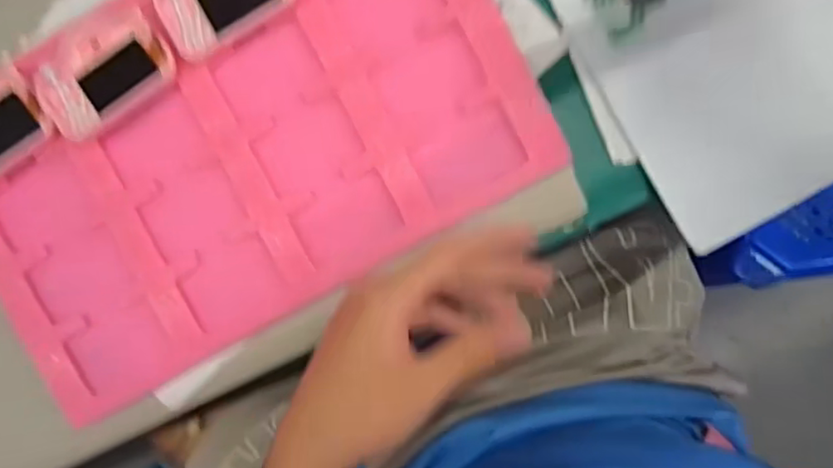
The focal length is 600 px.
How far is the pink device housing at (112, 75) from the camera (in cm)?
38.0
